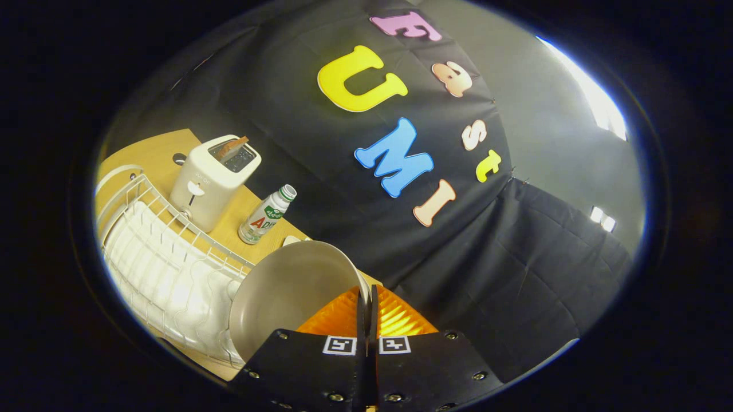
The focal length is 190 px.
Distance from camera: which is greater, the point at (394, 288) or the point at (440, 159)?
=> The point at (394, 288).
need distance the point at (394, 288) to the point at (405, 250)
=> Approx. 32.7 cm.
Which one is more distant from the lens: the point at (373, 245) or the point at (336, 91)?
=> The point at (373, 245).
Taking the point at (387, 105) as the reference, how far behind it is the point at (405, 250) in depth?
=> Approx. 45.4 cm.
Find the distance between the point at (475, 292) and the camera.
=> Approx. 87.4 cm.
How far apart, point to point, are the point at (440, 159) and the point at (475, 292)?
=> Approx. 87.5 cm.
